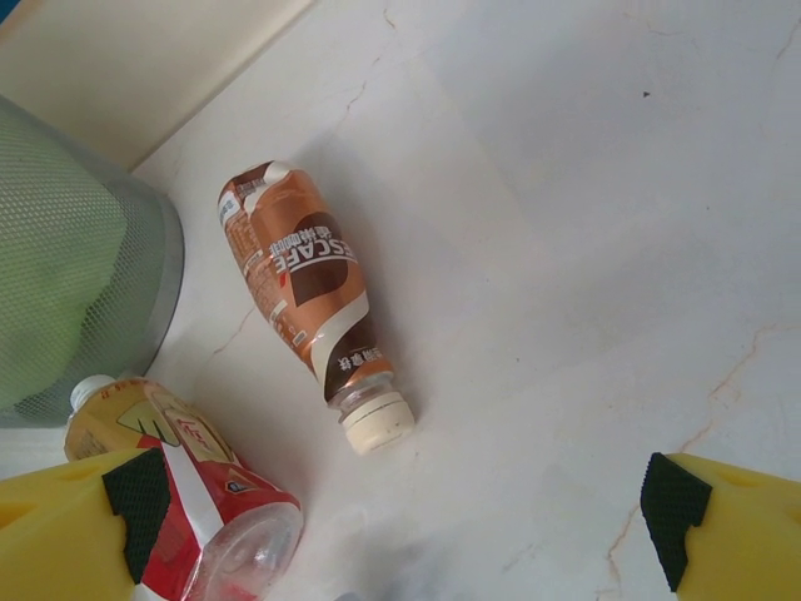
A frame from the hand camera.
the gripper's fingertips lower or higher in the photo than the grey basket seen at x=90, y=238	lower
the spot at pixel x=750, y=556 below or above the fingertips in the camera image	below
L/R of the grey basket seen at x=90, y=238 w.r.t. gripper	left
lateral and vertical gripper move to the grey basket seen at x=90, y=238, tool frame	left: 20 centimetres; down: 3 centimetres
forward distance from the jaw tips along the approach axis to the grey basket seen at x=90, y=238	22 centimetres
